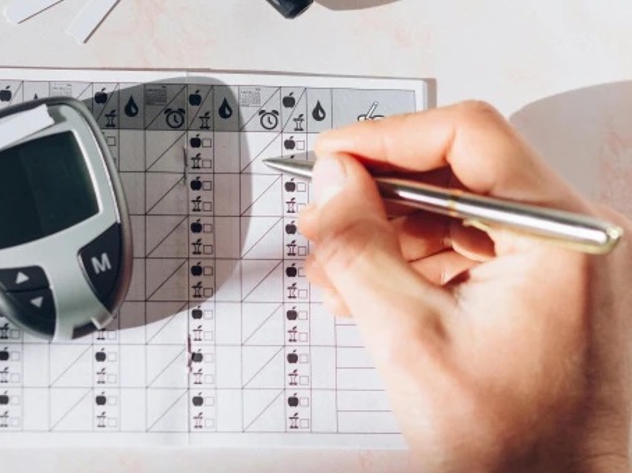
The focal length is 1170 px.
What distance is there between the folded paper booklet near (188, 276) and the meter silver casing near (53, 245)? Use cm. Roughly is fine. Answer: 6 centimetres
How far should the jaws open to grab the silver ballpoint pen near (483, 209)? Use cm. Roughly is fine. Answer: Something like 1 centimetre.
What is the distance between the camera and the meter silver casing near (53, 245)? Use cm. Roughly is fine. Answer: About 39 centimetres from the camera.
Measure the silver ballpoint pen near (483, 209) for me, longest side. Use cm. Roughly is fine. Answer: Approximately 11 centimetres.
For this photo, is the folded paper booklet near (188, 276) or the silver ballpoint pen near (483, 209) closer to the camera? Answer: The silver ballpoint pen is closer.
